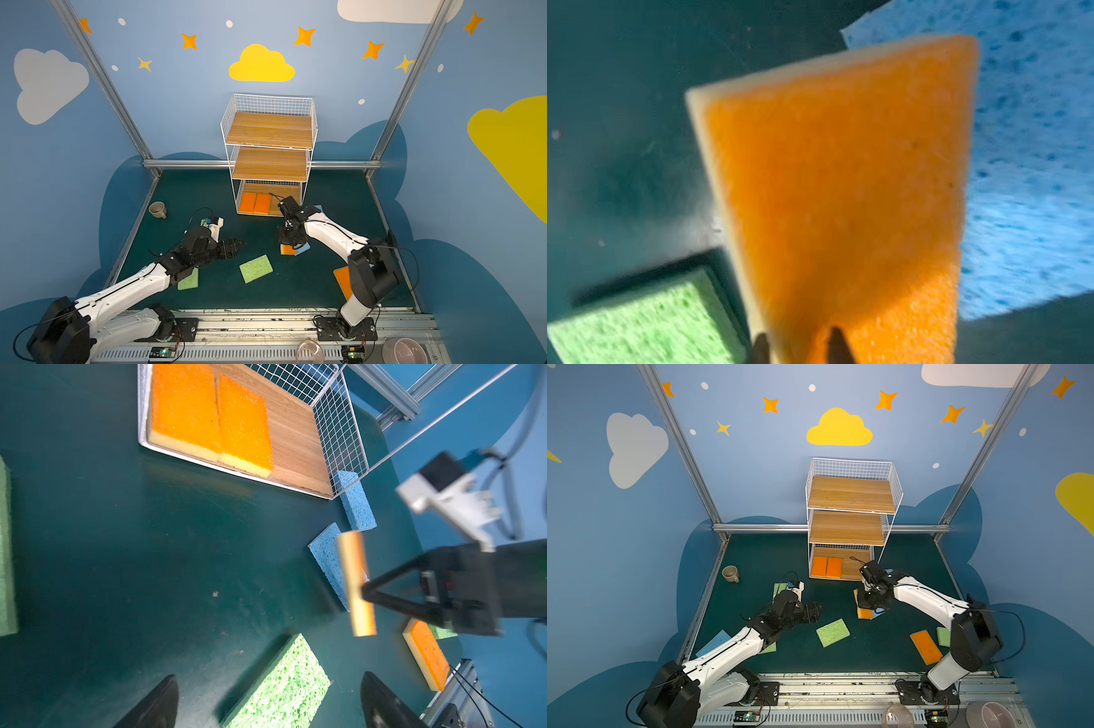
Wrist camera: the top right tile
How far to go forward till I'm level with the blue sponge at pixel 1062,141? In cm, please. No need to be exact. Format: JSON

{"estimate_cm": 4}

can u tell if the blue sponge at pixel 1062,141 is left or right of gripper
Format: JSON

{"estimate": "right"}

